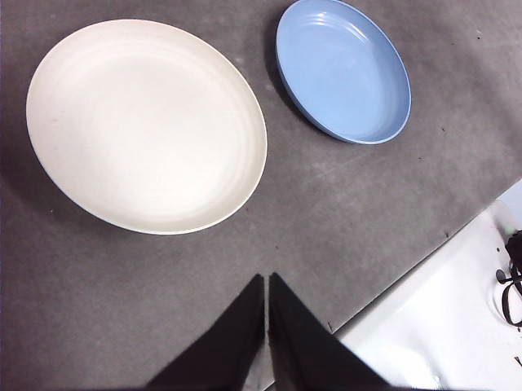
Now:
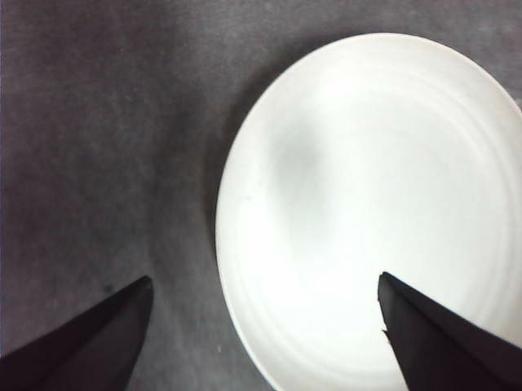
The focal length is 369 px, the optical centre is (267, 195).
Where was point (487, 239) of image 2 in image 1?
[231, 135]
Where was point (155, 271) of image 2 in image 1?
out of view
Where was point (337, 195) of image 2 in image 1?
[121, 115]
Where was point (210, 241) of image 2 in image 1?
[34, 147]
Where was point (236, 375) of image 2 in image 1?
[67, 226]
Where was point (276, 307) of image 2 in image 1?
[87, 180]
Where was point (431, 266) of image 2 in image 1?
[195, 151]
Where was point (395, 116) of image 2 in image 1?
[152, 69]
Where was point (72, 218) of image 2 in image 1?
out of view
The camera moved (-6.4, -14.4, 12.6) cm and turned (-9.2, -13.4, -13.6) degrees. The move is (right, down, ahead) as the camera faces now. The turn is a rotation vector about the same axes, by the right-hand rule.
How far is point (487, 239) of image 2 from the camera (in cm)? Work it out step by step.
Match in image 1: (231, 135)
Lens distortion: small
Without the rotation = (231, 135) rotated by (9.2, 13.4, 13.6) degrees = (341, 75)
Parallax in y = 75 - 239 = -164 px
Pixels from centre = 75 - 195 = -120 px
Depth = (focal length * move down - pixels from centre * move ahead) / parallax = (369 * (-14.4) - (-120) * 12.6) / (-164) = (-5313.6 - (-1512)) / (-164) = -3801.6 / (-164) = 23.2 cm
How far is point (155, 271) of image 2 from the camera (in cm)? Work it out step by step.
Match in image 1: out of view, so can't triangulate
Depth ≈ 17.9 cm
